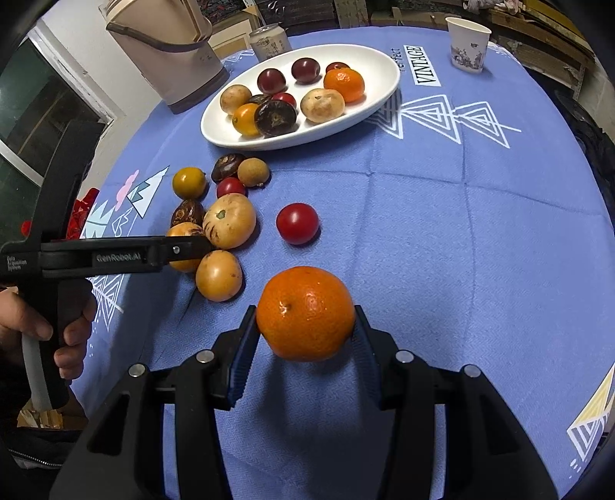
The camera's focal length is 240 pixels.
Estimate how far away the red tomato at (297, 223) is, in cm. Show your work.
Physical span ≈ 2.9 cm
Opposite edges: (279, 232), (317, 214)
Span in pixels = sqrt((317 - 279)^2 + (232 - 214)^2) = 42 px
Depth = focal length * physical span / span in pixels = 240 * 2.9 / 42 = 16.6 cm
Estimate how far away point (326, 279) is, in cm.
10.7
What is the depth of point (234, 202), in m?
0.178
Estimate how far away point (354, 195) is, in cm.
18.3
